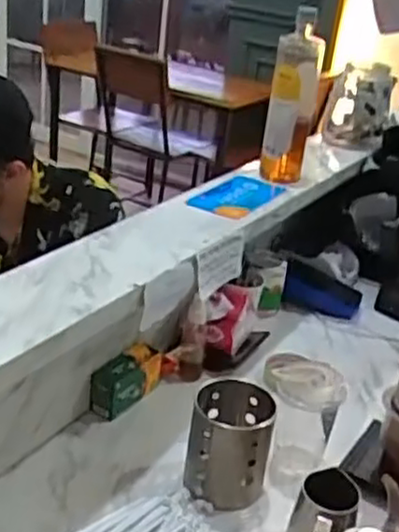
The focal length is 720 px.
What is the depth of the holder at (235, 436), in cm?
88.1
